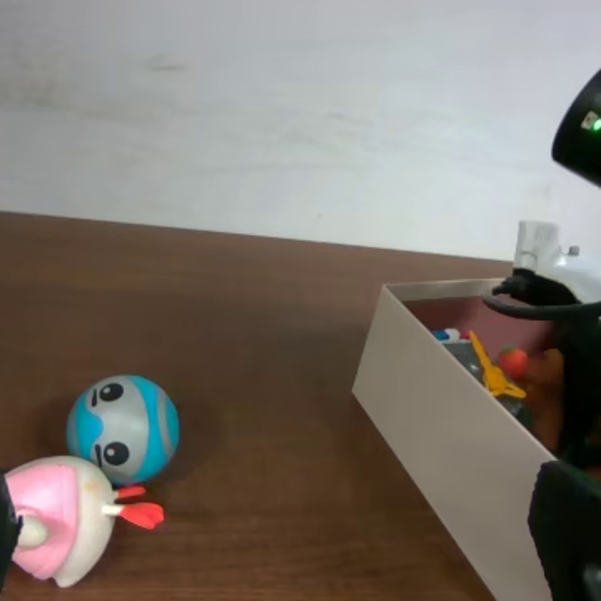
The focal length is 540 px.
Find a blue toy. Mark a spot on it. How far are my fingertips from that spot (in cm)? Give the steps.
Where the fingertips would meet: pixel (273, 493), depth: about 9.5 cm
Blue toy: pixel (122, 428), depth: about 27.0 cm
Ahead = object depth - fingertip depth = 27.0 - 9.5 = 17.5 cm
Right of the fingertips: about -7.7 cm
Down from the fingertips: about 2.9 cm
Straight-line distance = sqrt(ahead^2 + right^2 + down^2) = sqrt(17.5^2 + (-7.7)^2 + 2.9^2) = 19.3 cm
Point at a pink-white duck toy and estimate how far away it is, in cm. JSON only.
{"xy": [64, 494], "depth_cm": 23.3}
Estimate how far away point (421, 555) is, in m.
0.293
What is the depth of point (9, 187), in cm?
57.7
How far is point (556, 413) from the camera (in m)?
0.331
